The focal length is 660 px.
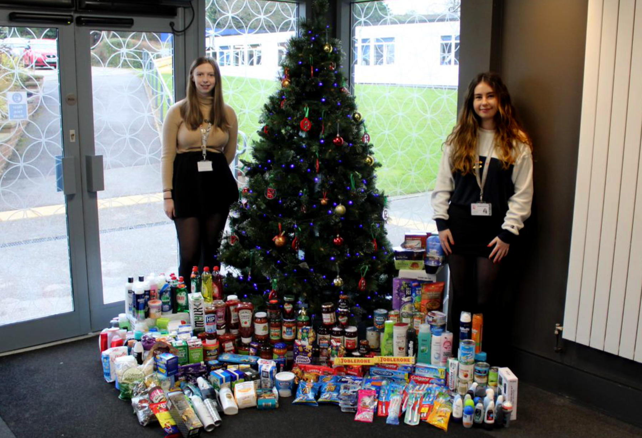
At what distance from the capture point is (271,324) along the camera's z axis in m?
3.73

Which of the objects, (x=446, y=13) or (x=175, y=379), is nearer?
(x=175, y=379)

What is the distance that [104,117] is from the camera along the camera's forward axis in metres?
4.05

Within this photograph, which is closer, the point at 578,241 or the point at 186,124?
the point at 578,241

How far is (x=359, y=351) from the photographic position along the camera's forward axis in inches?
142

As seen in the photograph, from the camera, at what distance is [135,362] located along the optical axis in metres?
3.38

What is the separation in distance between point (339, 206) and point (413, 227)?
893 millimetres

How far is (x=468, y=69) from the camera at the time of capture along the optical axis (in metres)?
3.66

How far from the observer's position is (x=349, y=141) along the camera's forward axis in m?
3.96

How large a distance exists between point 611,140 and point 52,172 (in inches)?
120

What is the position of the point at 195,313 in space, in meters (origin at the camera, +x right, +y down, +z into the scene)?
(-0.71, 0.53, 3.73)

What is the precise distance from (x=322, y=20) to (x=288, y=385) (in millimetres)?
2110

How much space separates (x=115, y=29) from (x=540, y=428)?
3225 mm

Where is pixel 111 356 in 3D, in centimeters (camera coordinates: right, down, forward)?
(-110, 73, 348)

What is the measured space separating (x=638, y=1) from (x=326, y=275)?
223 cm

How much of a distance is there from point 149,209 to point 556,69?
2.62 metres

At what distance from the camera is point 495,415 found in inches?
121

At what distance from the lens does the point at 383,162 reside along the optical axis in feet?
15.2

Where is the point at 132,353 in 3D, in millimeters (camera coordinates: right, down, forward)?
(-1006, 717, 3525)

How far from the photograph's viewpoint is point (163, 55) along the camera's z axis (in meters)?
4.22
